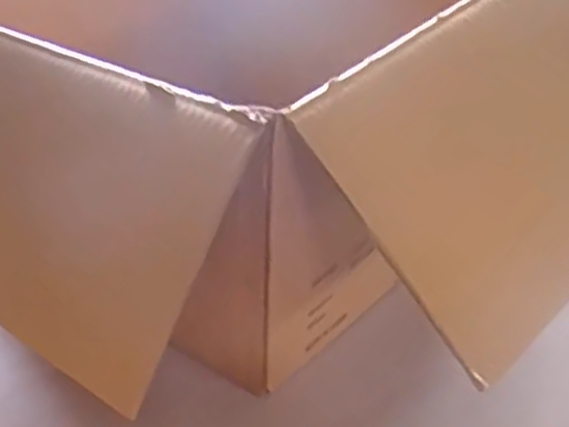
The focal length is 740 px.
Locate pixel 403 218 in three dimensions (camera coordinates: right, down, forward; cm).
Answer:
(6.3, 0.4, 43.7)

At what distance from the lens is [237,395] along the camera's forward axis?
0.537 metres

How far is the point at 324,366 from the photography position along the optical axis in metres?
0.566

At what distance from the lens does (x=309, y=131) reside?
41.7cm

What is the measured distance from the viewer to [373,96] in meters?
0.456

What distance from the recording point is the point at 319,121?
423 millimetres

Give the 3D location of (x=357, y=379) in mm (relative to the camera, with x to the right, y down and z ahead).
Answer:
(52, 123, 555)

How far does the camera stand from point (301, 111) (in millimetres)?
418

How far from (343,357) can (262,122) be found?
23.1 cm

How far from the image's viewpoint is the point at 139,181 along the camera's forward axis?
441 mm

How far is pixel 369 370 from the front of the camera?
561 mm

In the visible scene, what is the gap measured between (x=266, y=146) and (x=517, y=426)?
26.0 centimetres

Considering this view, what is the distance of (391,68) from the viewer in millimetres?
471

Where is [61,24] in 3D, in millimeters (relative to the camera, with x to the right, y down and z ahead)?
(-223, -189, 744)

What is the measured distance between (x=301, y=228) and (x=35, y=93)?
0.197 metres
